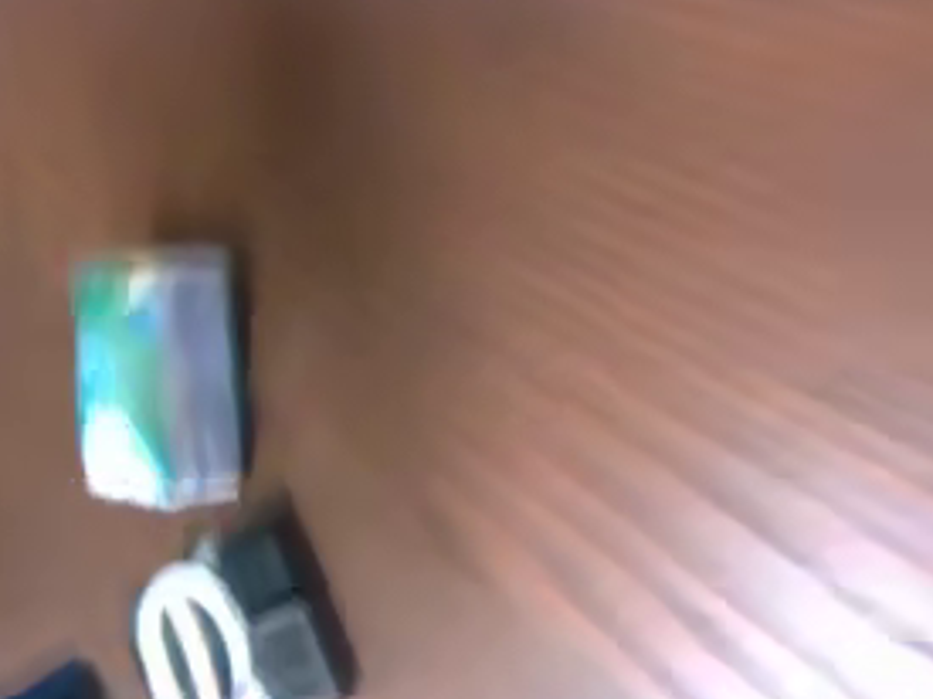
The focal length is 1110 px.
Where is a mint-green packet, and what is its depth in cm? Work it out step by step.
Location: (161, 402)
Endpoints: (152, 253), (166, 507)
Span in the image = √((166 - 152)² + (507 - 253)²) = 254 px
Real span ≈ 7.7 cm
Distance = focal length × real span / span in the image = 1110 × 7.7 / 254 = 33.6 cm
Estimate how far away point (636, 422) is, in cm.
26.2
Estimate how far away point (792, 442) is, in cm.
23.9
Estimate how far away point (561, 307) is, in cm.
27.3
